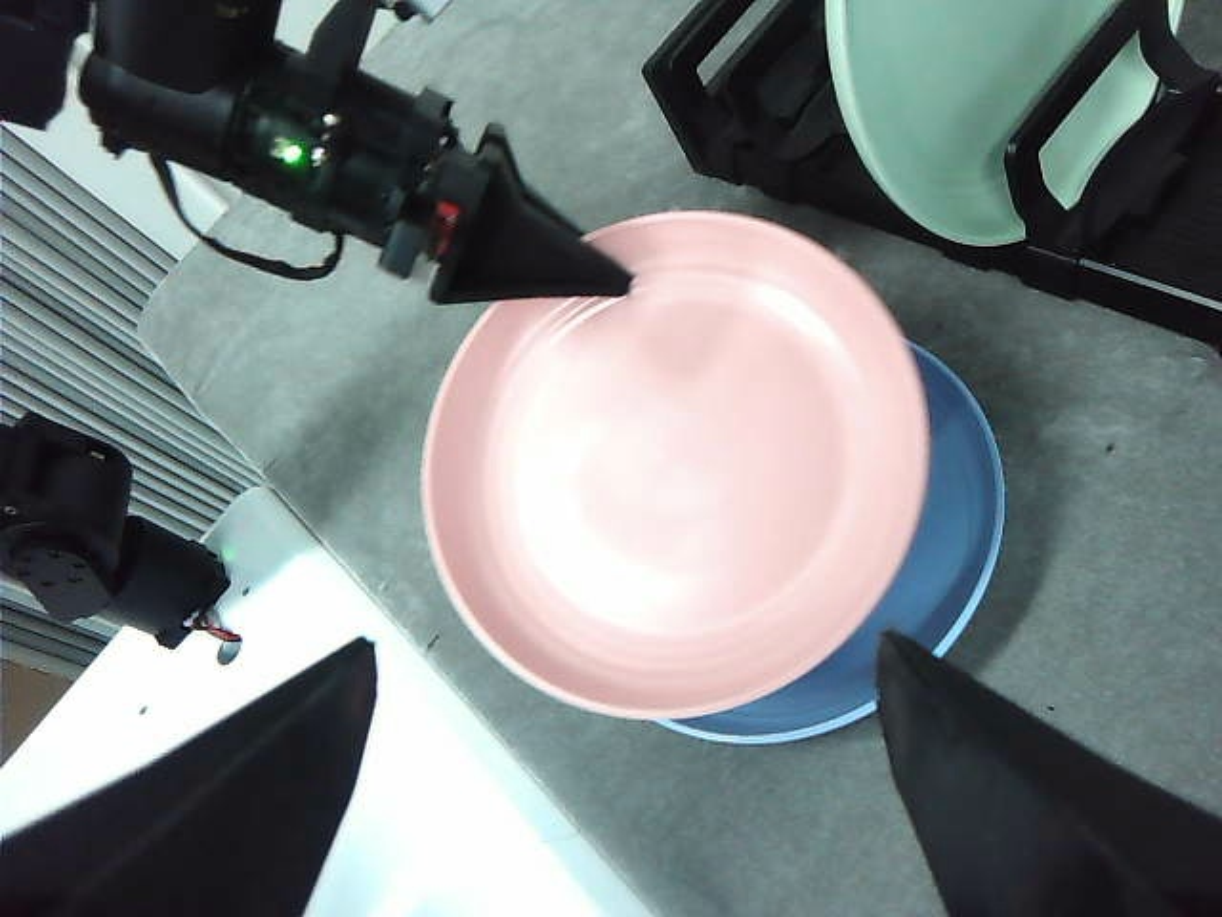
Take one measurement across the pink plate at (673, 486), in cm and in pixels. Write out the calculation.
Real size ≈ 19.0 cm
Edge pixels: (467, 620), (888, 316)
Apparent size = √((888 − 467)² + (620 − 316)²) = 519 px
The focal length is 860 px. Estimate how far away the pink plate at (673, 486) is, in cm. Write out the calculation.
Depth = focal length × real size ÷ apparent size = 860 × 19.0 ÷ 519 = 31.5 cm
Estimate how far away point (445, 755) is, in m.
0.417
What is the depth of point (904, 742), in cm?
11.0
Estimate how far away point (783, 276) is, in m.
0.334
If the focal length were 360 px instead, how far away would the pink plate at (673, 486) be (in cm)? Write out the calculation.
Depth = focal length × real size ÷ apparent size = 360 × 19.0 ÷ 519 = 13.2 cm
